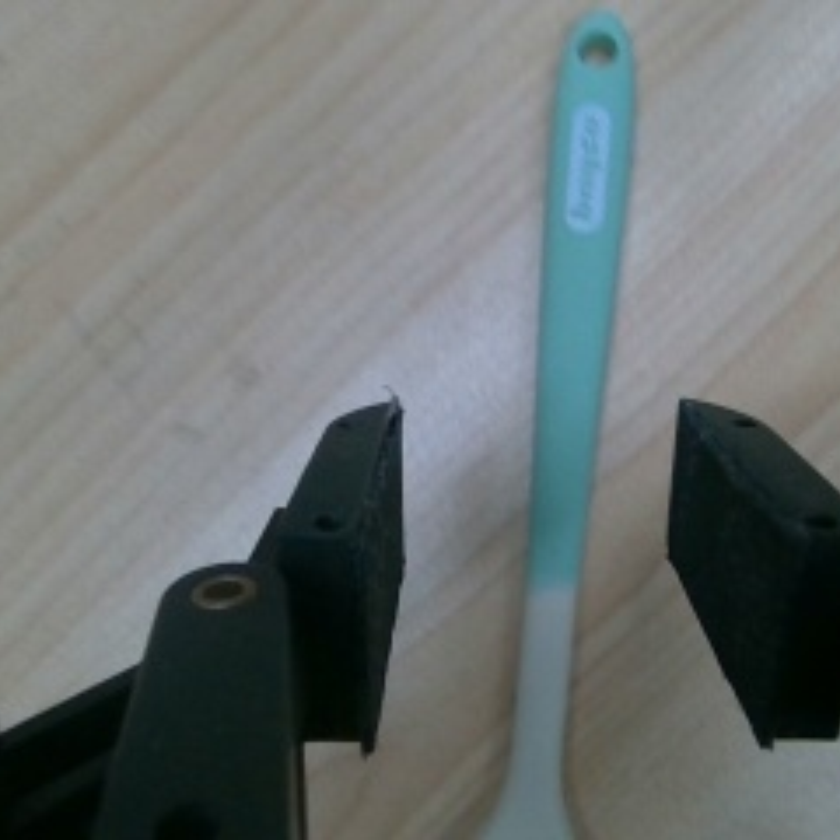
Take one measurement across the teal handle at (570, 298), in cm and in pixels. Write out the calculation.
Physical size ≈ 1.2 cm
Opposite edges: (544, 296), (611, 302)
Apparent size = √((611 − 544)² + (302 − 296)²) = 67 px
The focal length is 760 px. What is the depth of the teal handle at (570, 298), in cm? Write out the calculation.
Depth = focal length × physical size ÷ apparent size = 760 × 1.2 ÷ 67 = 13.6 cm
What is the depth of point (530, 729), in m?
0.137
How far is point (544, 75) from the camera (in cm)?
15.2
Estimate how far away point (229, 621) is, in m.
0.067
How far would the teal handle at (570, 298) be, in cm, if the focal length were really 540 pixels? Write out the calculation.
Depth = focal length × physical size ÷ apparent size = 540 × 1.2 ÷ 67 = 9.7 cm
